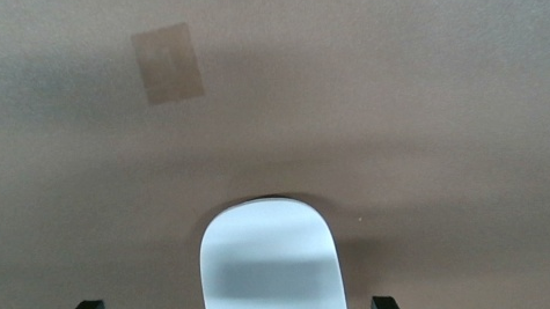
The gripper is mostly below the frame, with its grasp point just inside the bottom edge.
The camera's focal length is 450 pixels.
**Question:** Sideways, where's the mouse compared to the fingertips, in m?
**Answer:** Right: 0.01 m

